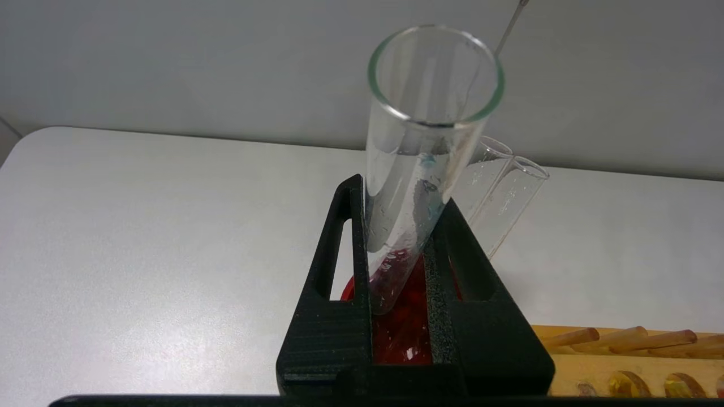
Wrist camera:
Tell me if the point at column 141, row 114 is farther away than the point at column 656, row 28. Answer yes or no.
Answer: yes
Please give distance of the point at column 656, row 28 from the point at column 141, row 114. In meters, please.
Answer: 0.391
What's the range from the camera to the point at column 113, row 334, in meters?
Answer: 0.253
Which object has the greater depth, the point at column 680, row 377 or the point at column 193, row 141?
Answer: point at column 193, row 141
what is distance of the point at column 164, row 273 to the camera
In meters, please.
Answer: 0.276
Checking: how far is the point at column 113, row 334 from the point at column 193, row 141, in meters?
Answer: 0.172
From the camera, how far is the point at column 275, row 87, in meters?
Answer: 0.286
